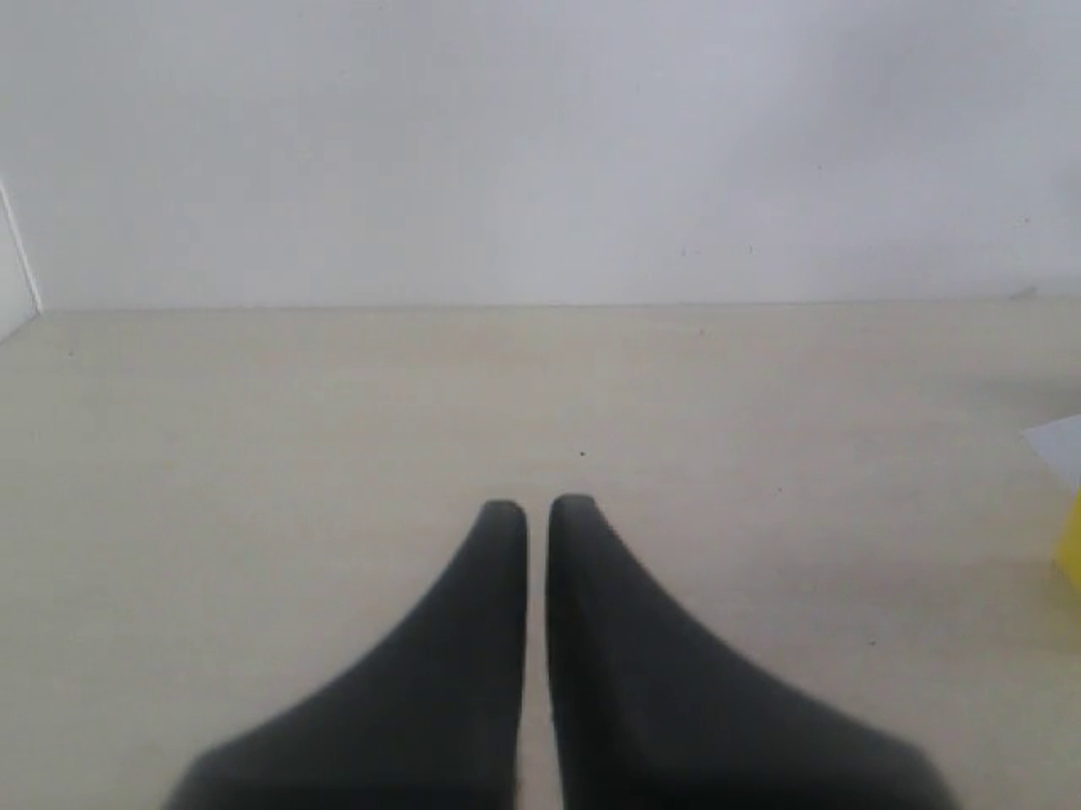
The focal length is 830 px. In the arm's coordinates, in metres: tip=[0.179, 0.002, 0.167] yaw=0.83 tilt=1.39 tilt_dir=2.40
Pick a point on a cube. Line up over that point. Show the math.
Cube: at (1071, 539)
Where the gripper would land: below the picture
Error right in the picture ≈ 0.263 m
Error up in the picture ≈ 0.226 m
Picture right, in the arm's axes = (cos(yaw), sin(yaw)) = (cos(0.83), sin(0.83)) = (0.675, 0.738)
Picture up, in the arm's axes = (-sin(yaw), cos(yaw)) = (-0.738, 0.675)
Move = error right × picture right + error up × picture up = 0.263 × (0.675, 0.738) + 0.226 × (-0.738, 0.675) = (0.011, 0.347) m
Goal = tip + move = (0.179, 0.002) + (0.011, 0.347) = (0.190, 0.349) m
Length of the move = √(0.011² + 0.347²) = 0.347 m
Lined up before the move (within 0.02 m)? 0.347 ≥ 0.02, so no
